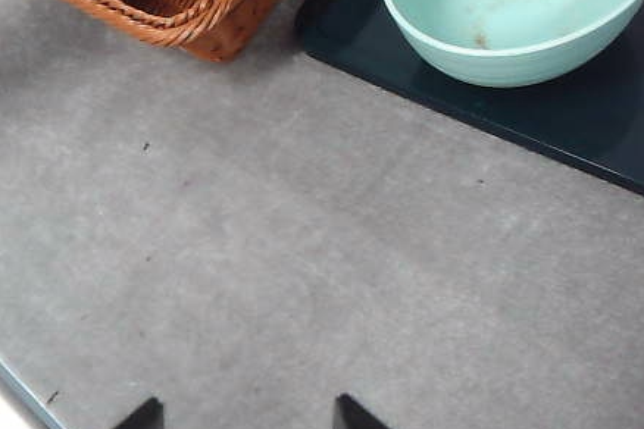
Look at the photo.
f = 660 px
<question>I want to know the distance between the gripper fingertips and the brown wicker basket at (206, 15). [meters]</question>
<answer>0.269</answer>
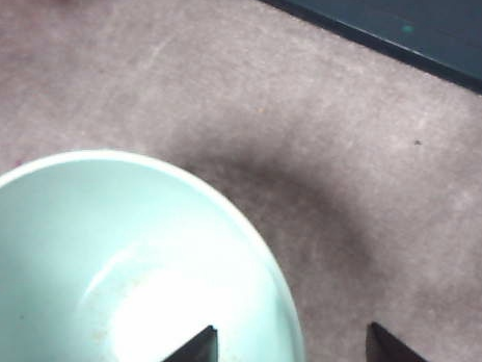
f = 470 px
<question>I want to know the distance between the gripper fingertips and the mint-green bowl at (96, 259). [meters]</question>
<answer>0.086</answer>
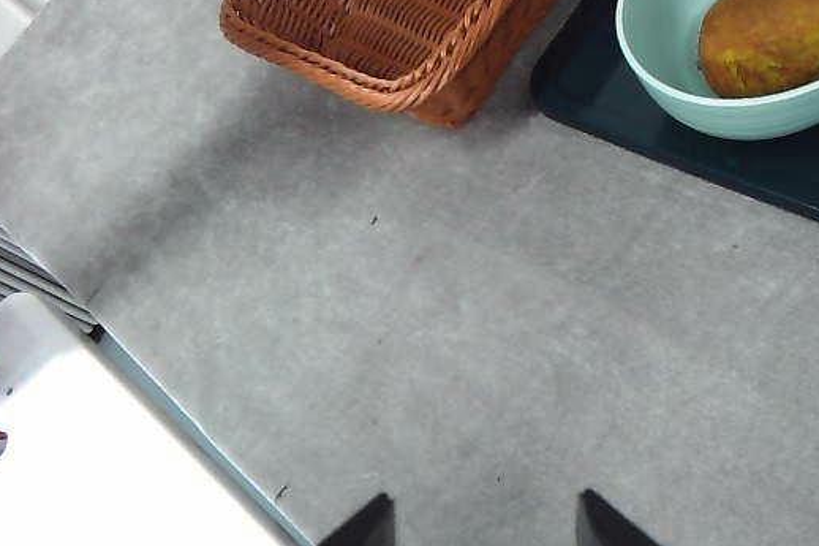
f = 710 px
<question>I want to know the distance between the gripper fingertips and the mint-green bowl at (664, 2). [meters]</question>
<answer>0.291</answer>
